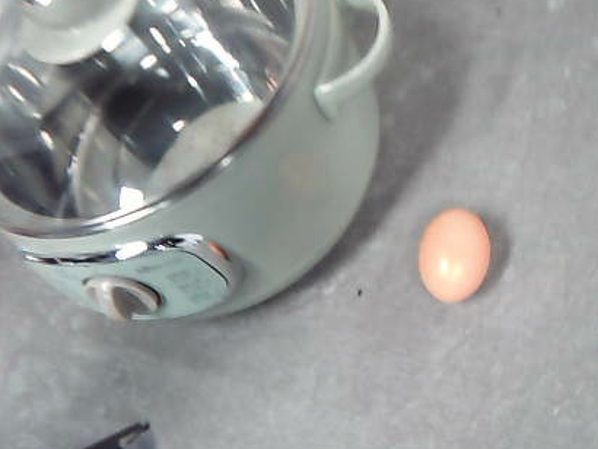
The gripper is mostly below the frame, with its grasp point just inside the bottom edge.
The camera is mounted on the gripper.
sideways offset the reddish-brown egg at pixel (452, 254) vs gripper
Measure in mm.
34 millimeters right
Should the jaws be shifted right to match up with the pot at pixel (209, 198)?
no
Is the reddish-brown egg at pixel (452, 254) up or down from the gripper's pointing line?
down
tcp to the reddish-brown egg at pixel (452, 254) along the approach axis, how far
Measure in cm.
approximately 24.8 centimeters
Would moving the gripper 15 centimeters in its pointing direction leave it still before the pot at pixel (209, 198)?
yes
